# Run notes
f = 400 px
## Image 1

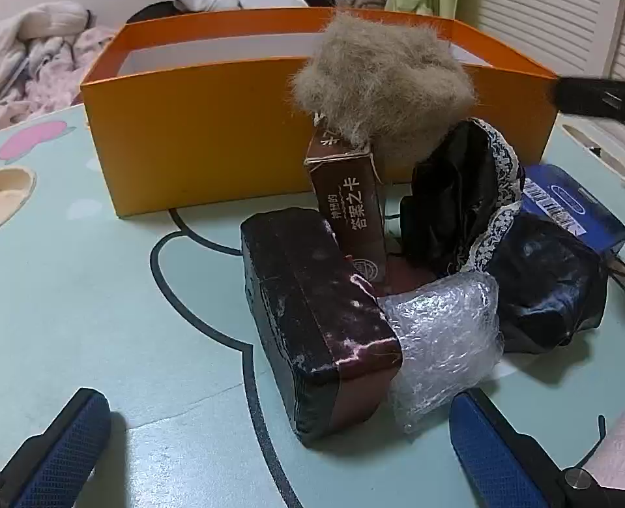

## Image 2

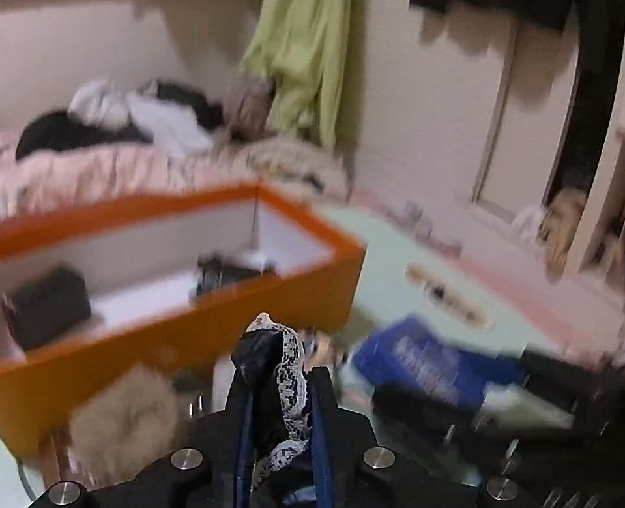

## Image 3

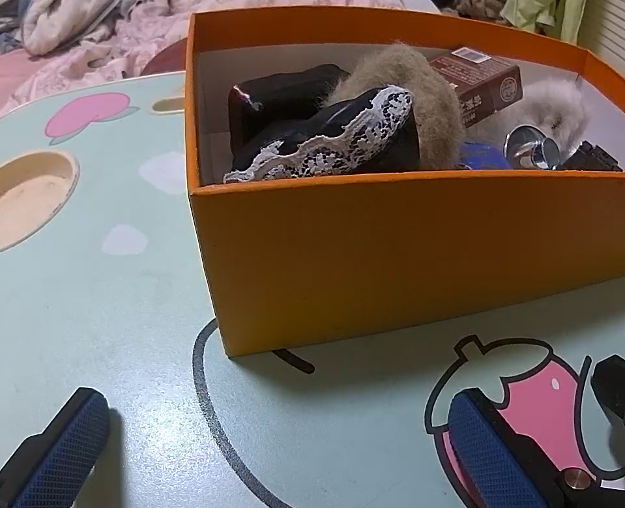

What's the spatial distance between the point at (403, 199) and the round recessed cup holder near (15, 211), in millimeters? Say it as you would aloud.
One hundred ninety-four millimetres.

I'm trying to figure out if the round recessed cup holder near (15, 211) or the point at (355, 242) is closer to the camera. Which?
The point at (355, 242).

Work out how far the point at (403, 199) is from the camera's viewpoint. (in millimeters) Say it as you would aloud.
Eighty-one millimetres.

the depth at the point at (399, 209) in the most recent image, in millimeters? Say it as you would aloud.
Eighty-three millimetres.

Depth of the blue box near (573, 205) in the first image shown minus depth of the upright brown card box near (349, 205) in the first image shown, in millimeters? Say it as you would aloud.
Forty-five millimetres.

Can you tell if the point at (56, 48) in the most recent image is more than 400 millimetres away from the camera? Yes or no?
Yes.

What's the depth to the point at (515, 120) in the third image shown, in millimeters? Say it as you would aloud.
One hundred seventy-nine millimetres.

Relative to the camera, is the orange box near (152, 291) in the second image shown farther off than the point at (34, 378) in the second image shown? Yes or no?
Yes.

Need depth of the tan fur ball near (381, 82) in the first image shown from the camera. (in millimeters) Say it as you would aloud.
One hundred two millimetres.

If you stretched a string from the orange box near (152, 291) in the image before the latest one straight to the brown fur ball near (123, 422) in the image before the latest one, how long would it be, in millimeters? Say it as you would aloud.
One hundred fifty-eight millimetres.

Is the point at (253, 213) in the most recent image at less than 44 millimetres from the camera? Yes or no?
No.

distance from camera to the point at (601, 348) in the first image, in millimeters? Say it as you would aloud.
One hundred thirty-one millimetres.

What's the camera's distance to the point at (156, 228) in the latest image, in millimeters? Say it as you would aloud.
One hundred fifty-five millimetres.

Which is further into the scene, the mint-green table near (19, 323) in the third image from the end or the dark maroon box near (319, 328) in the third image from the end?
The mint-green table.

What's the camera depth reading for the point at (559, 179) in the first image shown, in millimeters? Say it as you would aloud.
One hundred eighty-two millimetres.

